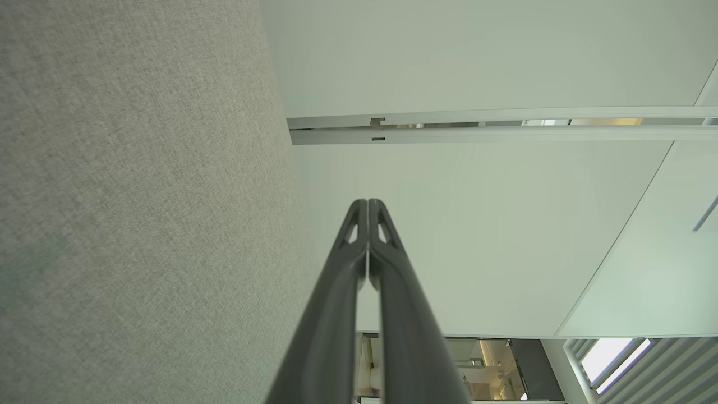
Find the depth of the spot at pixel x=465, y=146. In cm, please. Approximately 71.1 cm.
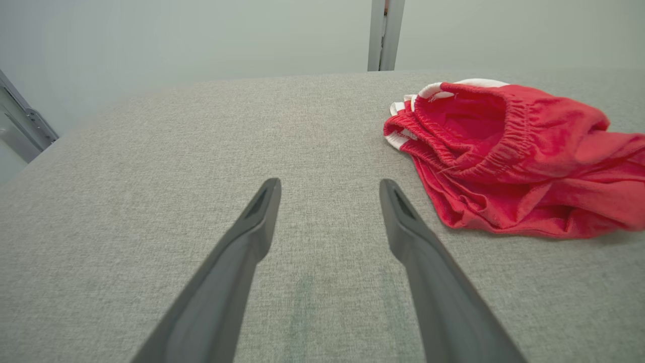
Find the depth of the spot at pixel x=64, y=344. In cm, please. Approximately 12.5 cm.
